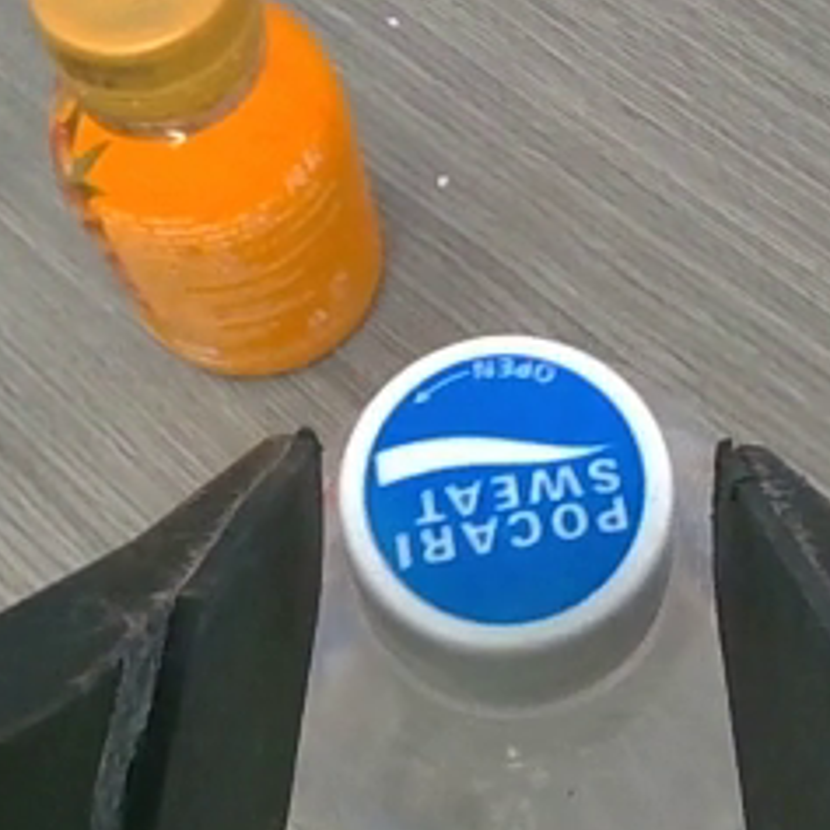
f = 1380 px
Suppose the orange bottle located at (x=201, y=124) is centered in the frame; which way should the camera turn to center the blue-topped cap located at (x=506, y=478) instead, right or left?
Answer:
right
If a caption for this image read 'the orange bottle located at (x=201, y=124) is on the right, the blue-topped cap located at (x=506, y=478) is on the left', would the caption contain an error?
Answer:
yes
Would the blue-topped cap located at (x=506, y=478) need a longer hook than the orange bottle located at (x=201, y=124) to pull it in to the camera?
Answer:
no
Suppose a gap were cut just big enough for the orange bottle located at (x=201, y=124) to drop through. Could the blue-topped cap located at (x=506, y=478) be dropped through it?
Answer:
yes
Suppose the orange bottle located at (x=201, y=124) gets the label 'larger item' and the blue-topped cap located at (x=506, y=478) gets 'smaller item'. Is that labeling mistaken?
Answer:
no
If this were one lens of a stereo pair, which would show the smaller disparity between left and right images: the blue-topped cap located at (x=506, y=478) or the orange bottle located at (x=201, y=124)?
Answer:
the orange bottle
